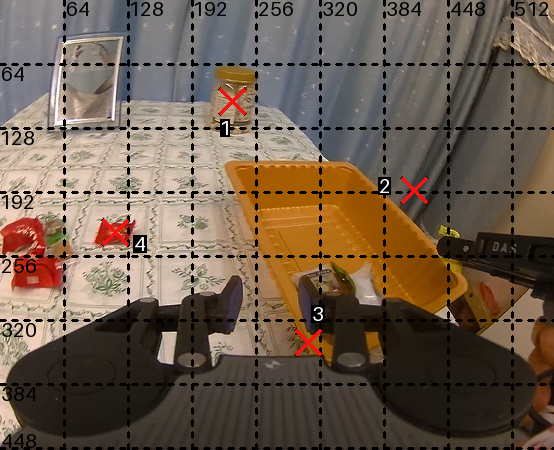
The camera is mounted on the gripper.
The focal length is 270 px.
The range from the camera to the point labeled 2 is 127.7 cm.
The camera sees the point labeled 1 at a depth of 52.4 cm.
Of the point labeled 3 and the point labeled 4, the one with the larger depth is the point labeled 4.
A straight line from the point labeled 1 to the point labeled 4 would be 38.1 cm long.
